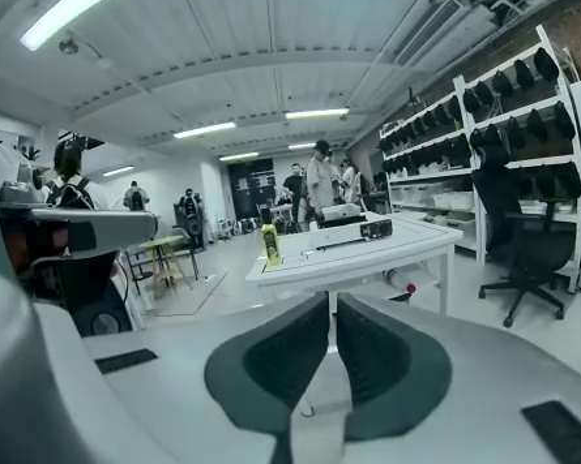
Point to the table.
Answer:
(361, 246)

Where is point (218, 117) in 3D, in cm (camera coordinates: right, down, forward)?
(-179.3, -257.9, 411.5)

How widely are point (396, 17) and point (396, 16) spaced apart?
0.078 ft

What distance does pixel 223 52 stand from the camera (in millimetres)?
1968

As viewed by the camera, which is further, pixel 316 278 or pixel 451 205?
pixel 451 205

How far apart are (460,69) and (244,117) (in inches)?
179.65

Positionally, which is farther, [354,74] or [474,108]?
[354,74]

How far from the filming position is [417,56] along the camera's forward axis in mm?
1633

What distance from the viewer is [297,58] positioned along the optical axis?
2058 mm

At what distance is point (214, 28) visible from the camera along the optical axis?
4.910ft

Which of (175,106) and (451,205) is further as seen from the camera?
(175,106)

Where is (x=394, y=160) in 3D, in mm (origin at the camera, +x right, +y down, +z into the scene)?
(1841, -1238, 2998)

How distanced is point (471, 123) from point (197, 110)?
15.451ft

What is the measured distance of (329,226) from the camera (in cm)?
86.6

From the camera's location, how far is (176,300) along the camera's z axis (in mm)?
2564

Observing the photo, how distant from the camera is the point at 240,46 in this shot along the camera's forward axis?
1880 mm

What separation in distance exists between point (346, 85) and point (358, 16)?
1.83 meters

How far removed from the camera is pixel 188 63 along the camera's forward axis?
2.06 metres
